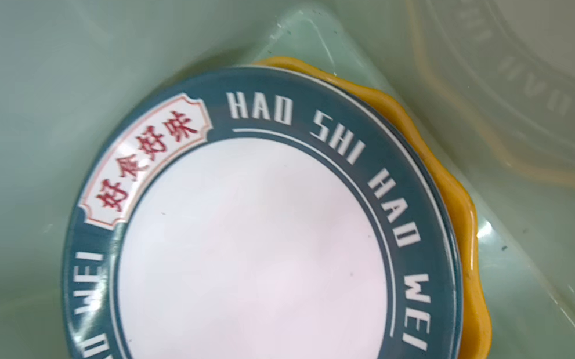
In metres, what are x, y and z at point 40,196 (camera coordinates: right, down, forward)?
(-0.116, 0.009, 0.205)

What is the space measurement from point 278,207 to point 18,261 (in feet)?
0.455

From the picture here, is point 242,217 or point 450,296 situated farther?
point 242,217

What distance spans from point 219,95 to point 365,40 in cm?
7.5

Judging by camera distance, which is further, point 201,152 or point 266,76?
point 201,152

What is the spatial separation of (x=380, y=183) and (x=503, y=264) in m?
0.069

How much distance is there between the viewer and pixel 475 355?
0.142 m

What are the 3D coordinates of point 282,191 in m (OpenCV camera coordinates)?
(-0.001, 0.006, 0.180)

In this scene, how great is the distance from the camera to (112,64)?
18.3 centimetres

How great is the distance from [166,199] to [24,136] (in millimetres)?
61

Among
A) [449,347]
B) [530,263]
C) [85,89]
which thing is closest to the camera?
[449,347]

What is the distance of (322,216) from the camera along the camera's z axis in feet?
0.566

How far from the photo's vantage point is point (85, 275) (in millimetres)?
202

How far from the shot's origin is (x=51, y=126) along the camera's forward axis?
18.8cm

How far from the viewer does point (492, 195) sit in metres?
0.167

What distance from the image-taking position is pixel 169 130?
0.631ft

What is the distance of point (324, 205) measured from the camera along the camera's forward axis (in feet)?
0.566

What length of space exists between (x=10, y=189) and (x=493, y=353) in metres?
0.231

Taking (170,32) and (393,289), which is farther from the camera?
(170,32)

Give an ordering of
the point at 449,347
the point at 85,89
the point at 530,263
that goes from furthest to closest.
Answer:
the point at 85,89, the point at 530,263, the point at 449,347

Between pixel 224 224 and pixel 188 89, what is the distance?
59 millimetres

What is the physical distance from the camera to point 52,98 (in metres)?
0.181

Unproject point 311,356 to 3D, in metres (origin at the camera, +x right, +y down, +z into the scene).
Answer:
(0.012, 0.075, 0.172)
